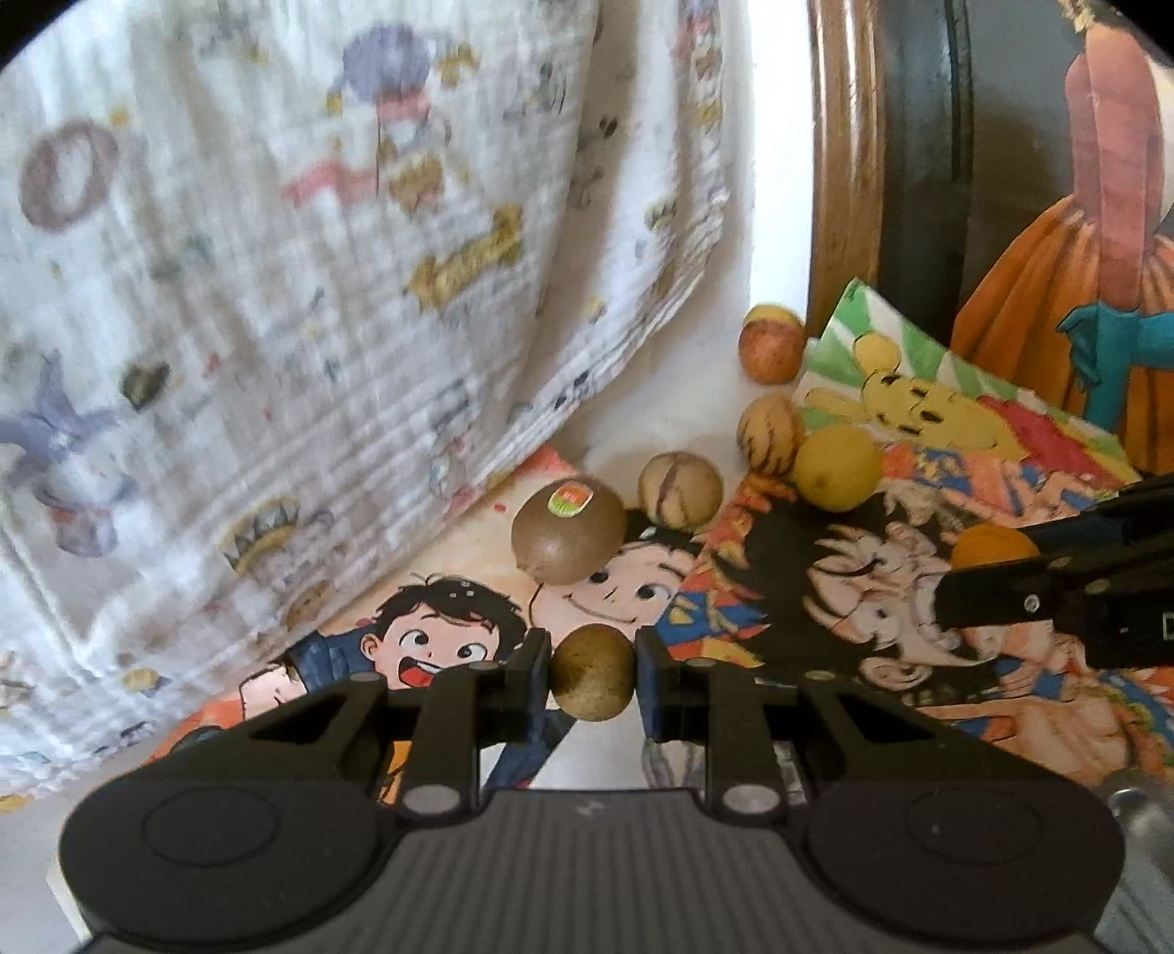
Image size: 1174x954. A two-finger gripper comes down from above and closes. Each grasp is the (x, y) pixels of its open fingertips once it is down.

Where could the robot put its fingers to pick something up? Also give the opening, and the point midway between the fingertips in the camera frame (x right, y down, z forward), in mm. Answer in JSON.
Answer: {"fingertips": [[779, 463], [893, 486]], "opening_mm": 79, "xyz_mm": [159, -22, 326]}

